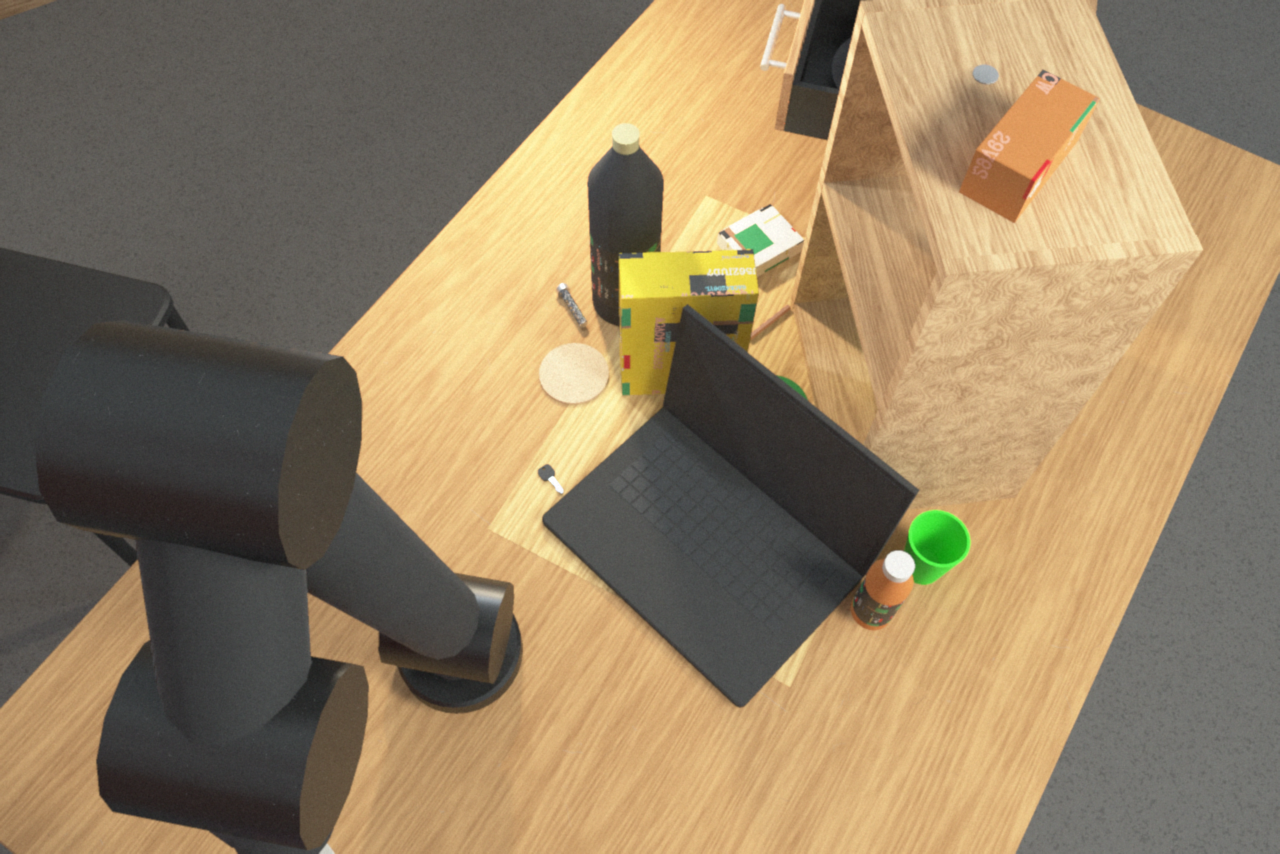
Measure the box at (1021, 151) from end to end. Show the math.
Physical size ≈ 12.3 cm
Edge pixels: (981, 204), (1073, 85)
Size in the image = √((1073 - 981)² + (204 - 85)²) = 150 px
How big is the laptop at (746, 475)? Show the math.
Physical size ≈ 31.2 cm
Edge pixels: (637, 612), (807, 400)
Size in the image = √((807 - 637)² + (612 - 400)²) = 272 px
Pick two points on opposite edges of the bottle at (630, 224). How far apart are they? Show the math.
Physical size ≈ 8.3 cm
Edge pixels: (589, 224), (661, 224)
Size in the image = 661 - 589 = 72 px
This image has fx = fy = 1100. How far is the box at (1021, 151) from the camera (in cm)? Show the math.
Depth = focal length × physical size / size in the image = 1100 × 12.3 / 150 = 90.2 cm
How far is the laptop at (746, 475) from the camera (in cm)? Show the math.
Depth = focal length × physical size / size in the image = 1100 × 31.2 / 272 = 126.2 cm
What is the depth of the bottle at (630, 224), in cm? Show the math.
Depth = focal length × physical size / size in the image = 1100 × 8.3 / 72 = 126.8 cm
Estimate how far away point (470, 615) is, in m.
1.039
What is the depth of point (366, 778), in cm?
116.4
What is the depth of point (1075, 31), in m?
1.013
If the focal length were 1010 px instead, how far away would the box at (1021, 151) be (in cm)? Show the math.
Depth = focal length × physical size / size in the image = 1010 × 12.3 / 150 = 82.8 cm
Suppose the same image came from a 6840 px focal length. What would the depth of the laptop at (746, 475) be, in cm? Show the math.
Depth = focal length × physical size / size in the image = 6840 × 31.2 / 272 = 784.6 cm
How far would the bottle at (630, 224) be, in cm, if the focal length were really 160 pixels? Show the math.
Depth = focal length × physical size / size in the image = 160 × 8.3 / 72 = 18.4 cm
